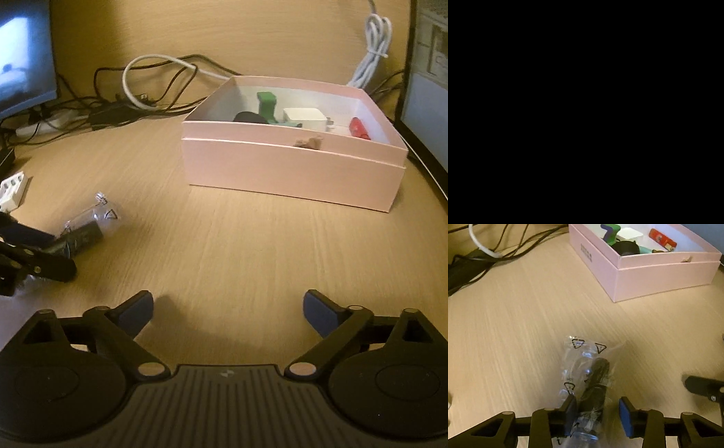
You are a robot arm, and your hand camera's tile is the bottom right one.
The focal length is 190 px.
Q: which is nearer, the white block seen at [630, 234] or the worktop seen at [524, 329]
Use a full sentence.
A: Weighing the white block seen at [630, 234] against the worktop seen at [524, 329] for camera distance, the nearer is the worktop.
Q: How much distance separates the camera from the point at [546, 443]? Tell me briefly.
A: The point at [546, 443] sits 6.5 cm from the camera.
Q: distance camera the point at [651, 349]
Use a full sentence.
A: The point at [651, 349] has a depth from the camera of 20.3 cm.
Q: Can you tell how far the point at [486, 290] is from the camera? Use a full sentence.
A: From where the picture was taken, the point at [486, 290] is about 27.4 cm away.
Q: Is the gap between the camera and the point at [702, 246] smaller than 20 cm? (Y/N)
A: N.
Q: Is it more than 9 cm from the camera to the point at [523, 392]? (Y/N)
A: Y.
